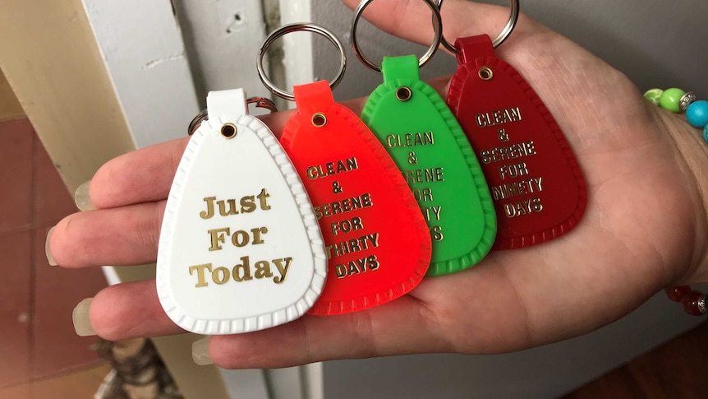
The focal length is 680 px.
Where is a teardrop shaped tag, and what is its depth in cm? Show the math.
Pixel: (237, 229)
Opposite edges: (232, 91), (241, 331)
Span in pixels = sqrt((241 - 232)^2 + (331 - 91)^2) = 240 px
True span ≈ 6.9 cm
Depth = focal length * true span / span in pixels = 680 * 6.9 / 240 = 19.6 cm
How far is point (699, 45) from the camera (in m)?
0.28
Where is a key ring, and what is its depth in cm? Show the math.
Pixel: (250, 100)
Opposite edges: (189, 123), (272, 101)
Span in pixels = sqrt((272 - 189)^2 + (123 - 101)^2) = 86 px
True span ≈ 2.7 cm
Depth = focal length * true span / span in pixels = 680 * 2.7 / 86 = 21.3 cm
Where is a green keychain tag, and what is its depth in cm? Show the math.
Pixel: (434, 165)
Opposite edges: (386, 57), (476, 262)
Span in pixels = sqrt((476 - 386)^2 + (262 - 57)^2) = 224 px
True span ≈ 6.9 cm
Depth = focal length * true span / span in pixels = 680 * 6.9 / 224 = 20.9 cm
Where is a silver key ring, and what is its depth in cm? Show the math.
Pixel: (298, 29)
Opposite edges: (256, 66), (341, 43)
Span in pixels = sqrt((341 - 256)^2 + (66 - 43)^2) = 88 px
True span ≈ 2.6 cm
Depth = focal length * true span / span in pixels = 680 * 2.6 / 88 = 20.1 cm
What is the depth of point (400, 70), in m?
0.21
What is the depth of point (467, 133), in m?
0.22
